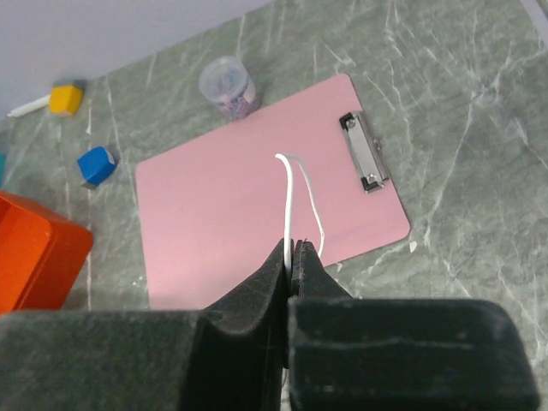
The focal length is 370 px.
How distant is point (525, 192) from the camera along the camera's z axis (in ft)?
1.099

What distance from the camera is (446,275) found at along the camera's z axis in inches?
13.49

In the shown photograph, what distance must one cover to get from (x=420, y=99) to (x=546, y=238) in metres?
0.192

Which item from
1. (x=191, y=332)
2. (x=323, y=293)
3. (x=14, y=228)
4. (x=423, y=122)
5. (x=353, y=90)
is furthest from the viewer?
(x=14, y=228)

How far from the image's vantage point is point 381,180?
386 millimetres

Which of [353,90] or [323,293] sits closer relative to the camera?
[323,293]

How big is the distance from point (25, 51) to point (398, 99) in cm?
52.7

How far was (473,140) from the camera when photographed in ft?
1.205

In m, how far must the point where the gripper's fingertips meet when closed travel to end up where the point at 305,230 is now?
0.261

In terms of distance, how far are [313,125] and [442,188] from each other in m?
0.166

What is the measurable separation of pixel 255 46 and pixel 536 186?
388 mm

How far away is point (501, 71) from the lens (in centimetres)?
37.6

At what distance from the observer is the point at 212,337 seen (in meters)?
0.039

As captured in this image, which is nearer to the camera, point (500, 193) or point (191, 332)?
point (191, 332)

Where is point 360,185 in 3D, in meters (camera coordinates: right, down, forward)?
(0.096, -0.022, 0.399)

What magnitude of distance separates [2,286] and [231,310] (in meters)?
0.612

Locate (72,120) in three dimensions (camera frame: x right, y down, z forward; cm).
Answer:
(-31.3, -13.3, 61.1)

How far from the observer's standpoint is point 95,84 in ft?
2.020

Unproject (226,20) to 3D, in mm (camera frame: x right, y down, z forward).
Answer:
(-68, -270, 549)

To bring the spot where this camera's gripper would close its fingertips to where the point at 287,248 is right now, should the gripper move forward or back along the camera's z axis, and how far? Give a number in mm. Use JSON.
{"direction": "back", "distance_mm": 21}

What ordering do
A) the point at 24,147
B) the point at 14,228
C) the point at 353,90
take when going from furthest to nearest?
the point at 24,147, the point at 14,228, the point at 353,90

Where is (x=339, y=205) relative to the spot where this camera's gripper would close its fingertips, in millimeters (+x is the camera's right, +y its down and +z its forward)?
(63, -18, 253)

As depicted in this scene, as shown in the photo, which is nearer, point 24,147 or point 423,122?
point 423,122

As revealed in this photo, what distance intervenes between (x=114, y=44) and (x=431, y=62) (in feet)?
1.474

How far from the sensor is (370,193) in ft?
1.287

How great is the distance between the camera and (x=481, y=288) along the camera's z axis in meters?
0.328

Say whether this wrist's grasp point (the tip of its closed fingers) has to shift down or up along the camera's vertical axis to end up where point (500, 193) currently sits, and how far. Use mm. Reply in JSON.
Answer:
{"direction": "up", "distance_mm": 29}
